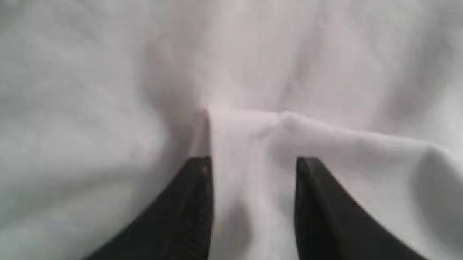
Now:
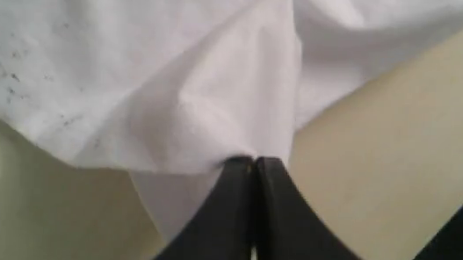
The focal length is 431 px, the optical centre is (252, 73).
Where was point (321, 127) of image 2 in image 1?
out of view
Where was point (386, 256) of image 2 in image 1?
out of view
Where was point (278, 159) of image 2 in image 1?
on the gripper
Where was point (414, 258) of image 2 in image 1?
out of view
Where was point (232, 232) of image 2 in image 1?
on the gripper
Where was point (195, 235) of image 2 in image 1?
on the gripper
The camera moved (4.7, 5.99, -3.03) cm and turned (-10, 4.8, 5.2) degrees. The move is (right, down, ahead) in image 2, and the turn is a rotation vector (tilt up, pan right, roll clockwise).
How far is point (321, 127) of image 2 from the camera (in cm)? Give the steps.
Match in image 1: out of view, so can't triangulate
Estimated depth ≈ 23.7 cm
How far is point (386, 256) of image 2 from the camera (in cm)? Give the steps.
Match in image 1: out of view, so can't triangulate
Estimated depth ≈ 28.0 cm
